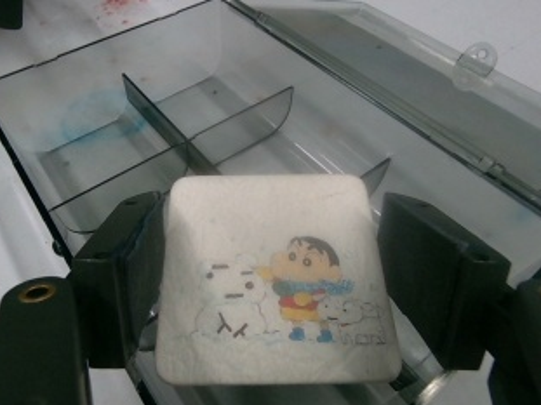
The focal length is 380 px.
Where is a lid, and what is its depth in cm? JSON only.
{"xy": [519, 136], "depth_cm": 19.5}
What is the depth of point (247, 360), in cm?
7.7
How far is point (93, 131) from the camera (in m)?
0.199
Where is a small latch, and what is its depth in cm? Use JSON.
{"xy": [475, 63], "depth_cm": 23.1}
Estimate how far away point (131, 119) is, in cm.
20.4
